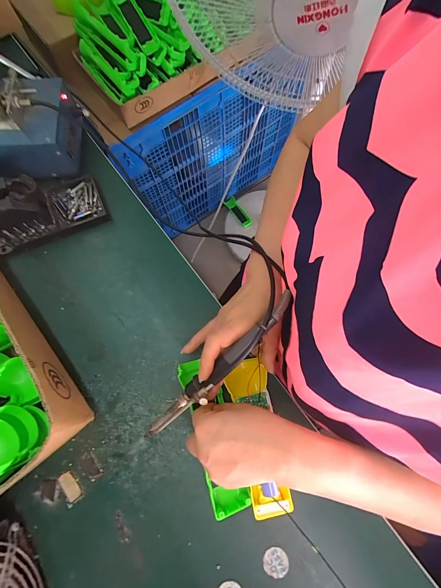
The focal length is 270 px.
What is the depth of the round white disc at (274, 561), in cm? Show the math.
Edges: (276, 546), (276, 579)
Real span parallel to the image plane ~ 3.5 cm
Apparent span = 579 - 546 = 33 px
Distance = focal length * real span / apparent span = 270 * 3.5 / 33 = 28.6 cm
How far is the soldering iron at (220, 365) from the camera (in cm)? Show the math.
Edges: (148, 436), (289, 301)
Real span parallel to the image plane ~ 19.2 cm
Apparent span = sqrt((289 - 148)**2 + (436 - 301)**2) = 195 px
Distance = focal length * real span / apparent span = 270 * 19.2 / 195 = 26.6 cm
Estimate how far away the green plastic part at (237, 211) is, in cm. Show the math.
Edges: (227, 198), (247, 226)
Real span parallel to the image plane ~ 15.1 cm
Apparent span = sqrt((247 - 227)**2 + (226 - 198)**2) = 34 px
Distance = focal length * real span / apparent span = 270 * 15.1 / 34 = 119.9 cm
